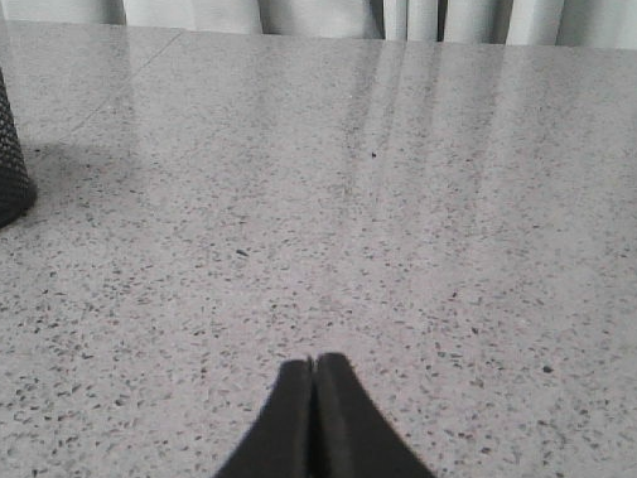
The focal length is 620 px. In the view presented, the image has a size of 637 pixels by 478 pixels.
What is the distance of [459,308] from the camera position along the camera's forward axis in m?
0.234

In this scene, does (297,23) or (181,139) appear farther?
(297,23)

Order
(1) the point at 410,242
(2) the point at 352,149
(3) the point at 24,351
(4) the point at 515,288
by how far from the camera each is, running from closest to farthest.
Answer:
(3) the point at 24,351
(4) the point at 515,288
(1) the point at 410,242
(2) the point at 352,149

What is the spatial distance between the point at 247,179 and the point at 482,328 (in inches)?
5.89

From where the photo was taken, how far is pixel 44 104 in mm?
405

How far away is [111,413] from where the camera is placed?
0.612 feet

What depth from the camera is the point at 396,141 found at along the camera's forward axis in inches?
14.48

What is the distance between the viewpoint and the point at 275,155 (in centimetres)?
34.7

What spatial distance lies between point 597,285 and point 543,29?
1.322ft

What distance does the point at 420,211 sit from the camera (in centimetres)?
29.7

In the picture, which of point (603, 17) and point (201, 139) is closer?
point (201, 139)

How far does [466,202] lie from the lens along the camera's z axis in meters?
0.306

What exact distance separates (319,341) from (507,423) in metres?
0.066

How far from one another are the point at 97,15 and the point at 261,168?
1.227ft

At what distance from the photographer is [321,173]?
1.078 feet

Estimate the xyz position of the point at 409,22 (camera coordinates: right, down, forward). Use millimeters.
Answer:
(85, -204, 583)

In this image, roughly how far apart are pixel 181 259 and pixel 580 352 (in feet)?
0.514

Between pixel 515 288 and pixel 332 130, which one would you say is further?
pixel 332 130

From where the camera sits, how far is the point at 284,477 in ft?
0.246

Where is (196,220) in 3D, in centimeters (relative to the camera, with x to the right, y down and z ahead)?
(-5.6, -0.9, 28.4)

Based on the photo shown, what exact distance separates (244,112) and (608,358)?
269 millimetres

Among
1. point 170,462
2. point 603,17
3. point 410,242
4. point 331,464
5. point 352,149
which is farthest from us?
point 603,17

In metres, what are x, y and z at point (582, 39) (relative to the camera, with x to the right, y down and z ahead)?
(0.249, -0.189, 0.589)
